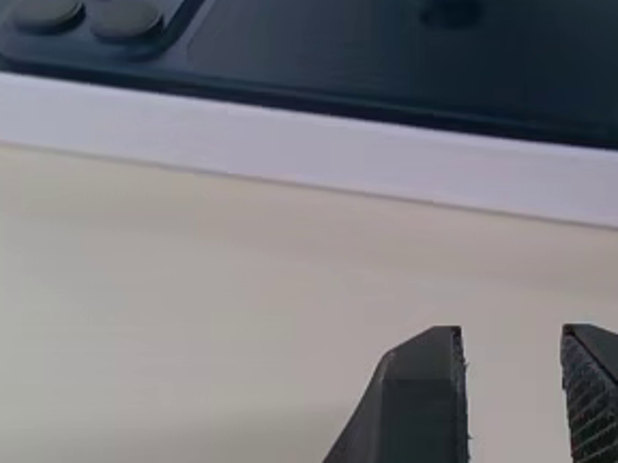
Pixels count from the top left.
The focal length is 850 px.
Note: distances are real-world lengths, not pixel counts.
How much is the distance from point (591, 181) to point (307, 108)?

6.3 cm.

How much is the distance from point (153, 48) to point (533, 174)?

8.9 cm.

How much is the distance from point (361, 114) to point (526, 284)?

5.2 cm.

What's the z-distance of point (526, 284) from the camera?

18.2 cm.

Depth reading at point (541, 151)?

17.5 cm.

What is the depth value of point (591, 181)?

17.8 cm.

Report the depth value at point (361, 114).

18.4 cm.

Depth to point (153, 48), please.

19.8 cm.

